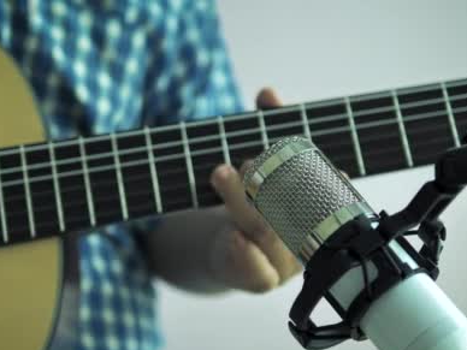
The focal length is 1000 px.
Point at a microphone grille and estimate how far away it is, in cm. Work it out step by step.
Pixel: (296, 189)
Endpoints: (262, 153), (325, 218)
Span in the image = √((325 − 262)² + (218 − 153)²) = 91 px
Physical span ≈ 5.0 cm
Distance from the camera = focal length × physical span ÷ span in the image = 1000 × 5.0 ÷ 91 = 54.9 cm
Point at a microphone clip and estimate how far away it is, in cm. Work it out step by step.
Pixel: (337, 266)
Endpoints: (295, 338), (438, 226)
Span in the image = √((438 − 295)² + (338 − 226)²) = 182 px
Physical span ≈ 9.5 cm
Distance from the camera = focal length × physical span ÷ span in the image = 1000 × 9.5 ÷ 182 = 52.2 cm
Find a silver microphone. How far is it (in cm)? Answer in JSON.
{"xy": [398, 308], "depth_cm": 51.1}
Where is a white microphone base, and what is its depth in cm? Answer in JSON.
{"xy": [420, 331], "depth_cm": 50.2}
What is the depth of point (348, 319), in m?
0.531
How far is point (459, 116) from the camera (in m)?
0.809
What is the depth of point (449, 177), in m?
0.502
